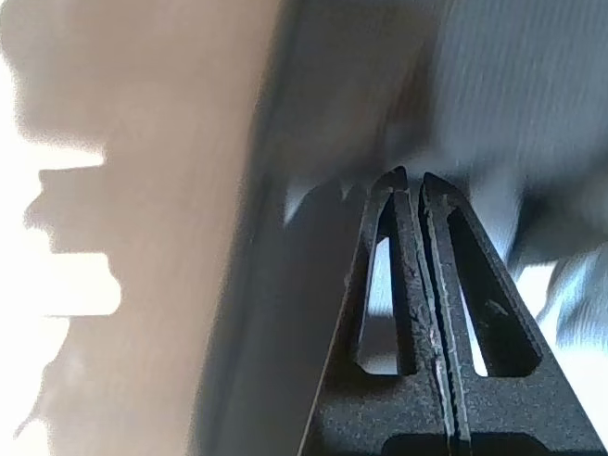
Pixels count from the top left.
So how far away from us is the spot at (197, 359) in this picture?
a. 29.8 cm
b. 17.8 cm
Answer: b
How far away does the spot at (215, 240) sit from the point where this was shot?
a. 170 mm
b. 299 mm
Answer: a
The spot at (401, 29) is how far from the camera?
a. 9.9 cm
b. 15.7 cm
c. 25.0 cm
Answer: b
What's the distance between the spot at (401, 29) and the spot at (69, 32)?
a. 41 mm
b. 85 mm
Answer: b
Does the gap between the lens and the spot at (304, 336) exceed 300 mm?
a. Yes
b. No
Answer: b
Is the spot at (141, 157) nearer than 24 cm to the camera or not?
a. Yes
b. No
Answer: a
